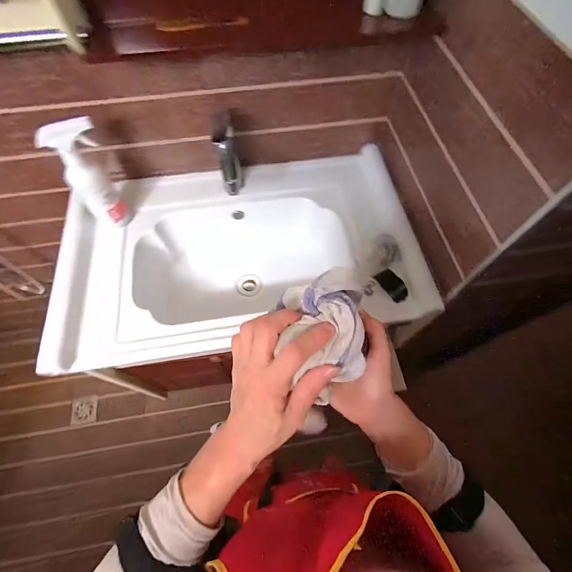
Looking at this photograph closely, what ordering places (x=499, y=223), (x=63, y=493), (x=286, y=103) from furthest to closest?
1. (x=63, y=493)
2. (x=286, y=103)
3. (x=499, y=223)

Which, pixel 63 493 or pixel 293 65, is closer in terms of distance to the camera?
pixel 293 65

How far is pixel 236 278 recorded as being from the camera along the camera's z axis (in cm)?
82.6

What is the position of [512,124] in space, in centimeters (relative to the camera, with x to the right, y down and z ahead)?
(29.5, -21.1, 40.2)

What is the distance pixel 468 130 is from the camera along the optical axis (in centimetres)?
46.9

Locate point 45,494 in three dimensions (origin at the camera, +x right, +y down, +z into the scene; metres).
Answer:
(-0.867, 0.751, 1.113)

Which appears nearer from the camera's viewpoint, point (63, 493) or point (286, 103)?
point (286, 103)

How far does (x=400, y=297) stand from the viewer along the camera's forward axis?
24.86 inches

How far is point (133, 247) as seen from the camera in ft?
2.261

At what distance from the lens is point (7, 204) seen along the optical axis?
0.803 m

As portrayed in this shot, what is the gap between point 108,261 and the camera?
0.666 meters

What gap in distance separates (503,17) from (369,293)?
44.4cm

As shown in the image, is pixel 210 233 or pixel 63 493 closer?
pixel 210 233

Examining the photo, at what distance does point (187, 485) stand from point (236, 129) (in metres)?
0.674

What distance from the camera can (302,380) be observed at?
256 mm

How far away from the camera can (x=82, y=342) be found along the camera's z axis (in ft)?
1.913

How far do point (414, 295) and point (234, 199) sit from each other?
1.572 ft

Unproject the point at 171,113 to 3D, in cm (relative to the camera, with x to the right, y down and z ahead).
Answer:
(-24.8, -37.4, 67.0)

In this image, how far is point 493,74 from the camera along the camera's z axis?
418mm

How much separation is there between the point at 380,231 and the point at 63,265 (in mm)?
668

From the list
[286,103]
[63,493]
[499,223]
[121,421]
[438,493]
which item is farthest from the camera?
[121,421]

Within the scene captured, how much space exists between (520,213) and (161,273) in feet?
2.150

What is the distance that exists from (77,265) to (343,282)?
0.607 metres
